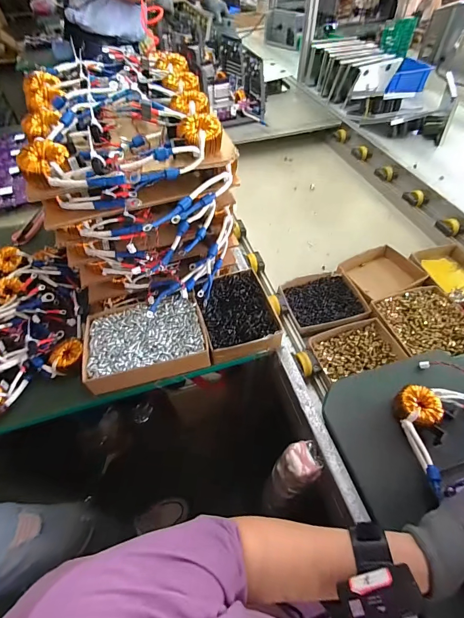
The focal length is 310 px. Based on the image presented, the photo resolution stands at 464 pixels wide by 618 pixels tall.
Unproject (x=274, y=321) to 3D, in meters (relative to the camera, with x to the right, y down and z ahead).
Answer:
(0.078, 0.022, 0.570)

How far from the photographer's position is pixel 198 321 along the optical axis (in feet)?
1.88

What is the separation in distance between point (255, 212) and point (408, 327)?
522 millimetres

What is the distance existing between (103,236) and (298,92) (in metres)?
1.32

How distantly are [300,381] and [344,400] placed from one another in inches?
2.97

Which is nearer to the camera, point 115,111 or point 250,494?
point 115,111

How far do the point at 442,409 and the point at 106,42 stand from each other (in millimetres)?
1906

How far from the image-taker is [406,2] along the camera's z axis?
4.249 ft

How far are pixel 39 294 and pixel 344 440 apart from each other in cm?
60.9

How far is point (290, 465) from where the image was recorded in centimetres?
47.4

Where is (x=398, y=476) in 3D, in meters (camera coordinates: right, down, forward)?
(0.231, 0.232, 0.430)

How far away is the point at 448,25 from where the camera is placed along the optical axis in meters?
1.43

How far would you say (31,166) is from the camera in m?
0.40

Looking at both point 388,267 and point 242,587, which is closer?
point 242,587

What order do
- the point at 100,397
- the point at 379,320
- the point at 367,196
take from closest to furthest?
the point at 100,397, the point at 379,320, the point at 367,196

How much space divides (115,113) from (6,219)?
1.797 ft

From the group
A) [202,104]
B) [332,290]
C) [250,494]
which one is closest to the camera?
[202,104]

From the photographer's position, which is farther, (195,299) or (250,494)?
(250,494)

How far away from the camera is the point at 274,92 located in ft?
4.62

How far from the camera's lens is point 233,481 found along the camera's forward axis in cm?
108.3

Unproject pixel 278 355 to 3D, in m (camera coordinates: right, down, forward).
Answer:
(0.085, 0.085, 0.564)

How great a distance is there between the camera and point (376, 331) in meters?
0.63

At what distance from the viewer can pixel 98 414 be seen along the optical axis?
40.06 inches
